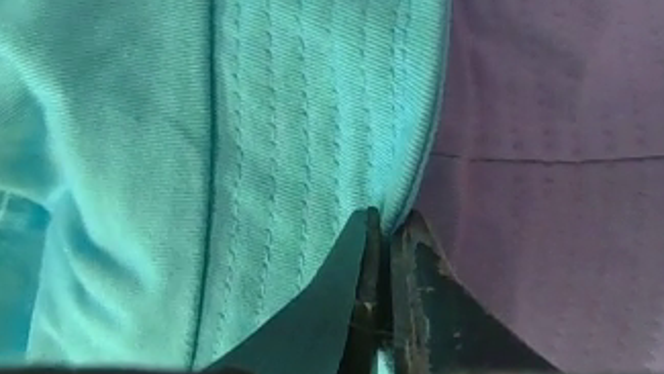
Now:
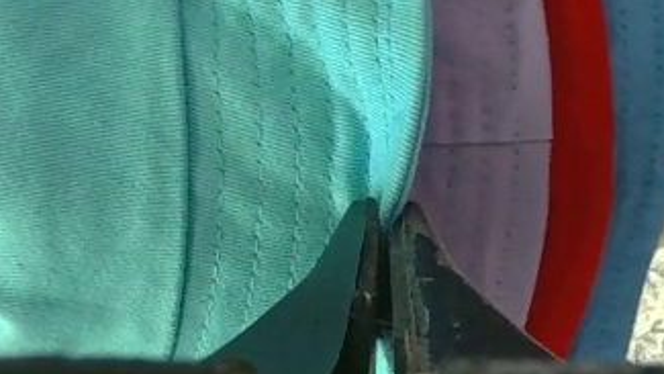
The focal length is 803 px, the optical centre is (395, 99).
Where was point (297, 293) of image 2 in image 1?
on the gripper
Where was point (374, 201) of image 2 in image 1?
moved
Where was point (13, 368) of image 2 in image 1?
on the gripper
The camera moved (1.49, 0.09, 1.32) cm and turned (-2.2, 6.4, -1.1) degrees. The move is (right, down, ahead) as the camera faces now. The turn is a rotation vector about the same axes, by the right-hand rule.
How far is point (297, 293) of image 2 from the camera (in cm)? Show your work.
In image 1: it moves with the camera, so can't triangulate
Depth: about 9.6 cm
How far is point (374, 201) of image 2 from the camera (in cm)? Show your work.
In image 1: it moved, so can't triangulate
Depth: about 13.9 cm
